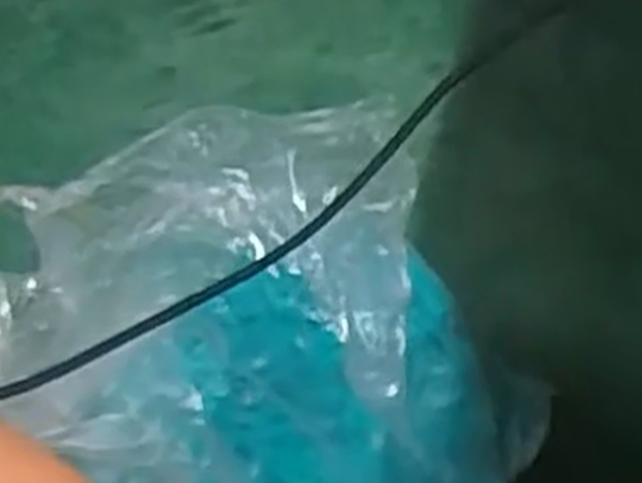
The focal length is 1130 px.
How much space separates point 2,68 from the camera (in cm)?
135.2

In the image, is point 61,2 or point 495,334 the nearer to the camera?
point 495,334

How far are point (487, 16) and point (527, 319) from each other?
393 millimetres

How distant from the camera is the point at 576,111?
133.4 centimetres

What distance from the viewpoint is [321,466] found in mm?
968

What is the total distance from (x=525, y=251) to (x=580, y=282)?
6.4cm

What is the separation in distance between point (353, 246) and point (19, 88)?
0.742 m

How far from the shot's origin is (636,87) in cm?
133.4

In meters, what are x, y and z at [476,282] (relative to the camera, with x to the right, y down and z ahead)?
(0.164, 0.041, 1.225)

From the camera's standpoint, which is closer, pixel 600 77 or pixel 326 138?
pixel 326 138

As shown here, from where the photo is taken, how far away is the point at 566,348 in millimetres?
1183

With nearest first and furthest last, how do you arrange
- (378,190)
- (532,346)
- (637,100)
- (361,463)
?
(378,190) → (361,463) → (532,346) → (637,100)

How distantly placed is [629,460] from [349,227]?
0.510m

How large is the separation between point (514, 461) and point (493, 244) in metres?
0.260

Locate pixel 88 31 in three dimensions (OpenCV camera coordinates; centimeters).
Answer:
(-28.2, -25.5, 134.6)

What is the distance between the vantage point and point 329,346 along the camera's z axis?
0.979m

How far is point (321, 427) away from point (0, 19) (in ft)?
2.297

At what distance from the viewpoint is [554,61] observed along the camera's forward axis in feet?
4.435

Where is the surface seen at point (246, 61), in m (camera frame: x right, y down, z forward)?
(-0.090, -0.218, 1.359)

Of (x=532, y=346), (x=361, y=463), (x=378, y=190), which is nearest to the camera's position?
(x=378, y=190)

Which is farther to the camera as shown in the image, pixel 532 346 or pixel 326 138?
pixel 532 346

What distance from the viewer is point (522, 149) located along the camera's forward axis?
4.273ft

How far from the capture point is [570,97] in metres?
1.337
